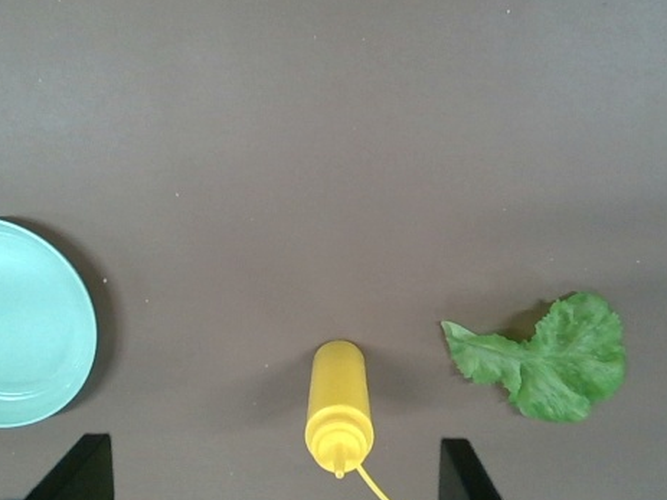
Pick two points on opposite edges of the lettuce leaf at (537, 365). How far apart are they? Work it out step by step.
Actual size: about 14.1 cm
Endpoints: (471, 380), (624, 346)
Apparent size = sqrt((624 - 471)^2 + (380 - 346)^2) = 157 px
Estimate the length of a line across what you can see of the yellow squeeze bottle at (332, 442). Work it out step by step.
Actual size: about 4.6 cm
Endpoints: (309, 450), (373, 431)
Apparent size = sqrt((373 - 309)^2 + (450 - 431)^2) = 67 px
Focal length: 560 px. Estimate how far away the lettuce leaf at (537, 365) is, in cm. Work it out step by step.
Distance = focal length * actual size / apparent size = 560 * 14.1 / 157 = 50.3 cm
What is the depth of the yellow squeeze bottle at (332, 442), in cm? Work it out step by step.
Distance = focal length * actual size / apparent size = 560 * 4.6 / 67 = 38.4 cm
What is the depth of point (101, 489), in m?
0.14
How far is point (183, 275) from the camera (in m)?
0.51
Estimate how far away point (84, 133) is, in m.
0.48
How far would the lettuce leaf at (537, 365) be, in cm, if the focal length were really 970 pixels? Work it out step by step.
Distance = focal length * actual size / apparent size = 970 * 14.1 / 157 = 87.1 cm
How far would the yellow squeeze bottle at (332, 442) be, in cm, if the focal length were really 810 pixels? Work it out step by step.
Distance = focal length * actual size / apparent size = 810 * 4.6 / 67 = 55.6 cm
